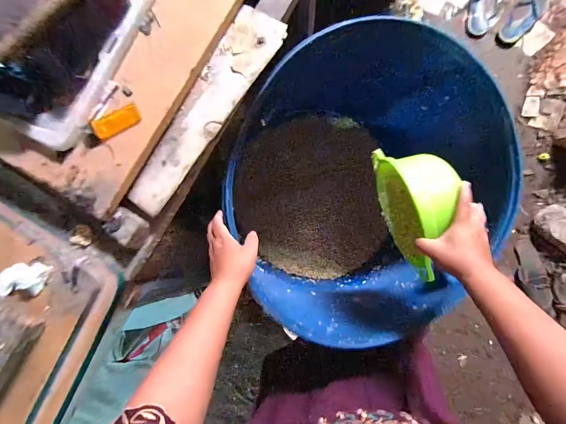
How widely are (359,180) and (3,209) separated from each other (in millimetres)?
947

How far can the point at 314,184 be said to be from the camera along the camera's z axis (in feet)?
3.582

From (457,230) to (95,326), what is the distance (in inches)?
20.94

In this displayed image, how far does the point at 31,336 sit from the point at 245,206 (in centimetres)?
70.6

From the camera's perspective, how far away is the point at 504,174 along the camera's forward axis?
56.4 centimetres

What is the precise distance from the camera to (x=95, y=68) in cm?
39.6

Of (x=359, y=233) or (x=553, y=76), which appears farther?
(x=553, y=76)

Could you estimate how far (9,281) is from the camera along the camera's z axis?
383mm

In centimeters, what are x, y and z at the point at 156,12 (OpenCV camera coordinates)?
(-18.1, -28.4, 42.2)

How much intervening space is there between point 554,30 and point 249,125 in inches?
51.08

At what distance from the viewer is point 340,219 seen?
108.6cm

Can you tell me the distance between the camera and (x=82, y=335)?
0.388 m

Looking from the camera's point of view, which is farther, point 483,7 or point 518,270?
point 483,7

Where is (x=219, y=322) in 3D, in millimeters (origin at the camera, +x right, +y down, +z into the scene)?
(-77, 135, 352)

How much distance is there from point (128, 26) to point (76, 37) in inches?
3.54

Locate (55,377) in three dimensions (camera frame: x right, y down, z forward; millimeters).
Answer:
(-310, 227, 385)

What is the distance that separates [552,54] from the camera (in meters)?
1.202

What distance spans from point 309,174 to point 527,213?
2.700ft

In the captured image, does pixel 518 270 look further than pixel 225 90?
Yes

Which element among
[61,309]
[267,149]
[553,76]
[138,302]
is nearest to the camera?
[61,309]

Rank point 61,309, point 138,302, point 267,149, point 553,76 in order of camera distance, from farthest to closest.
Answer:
point 553,76, point 267,149, point 138,302, point 61,309

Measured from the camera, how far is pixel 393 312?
0.630 meters

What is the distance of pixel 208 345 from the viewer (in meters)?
0.329
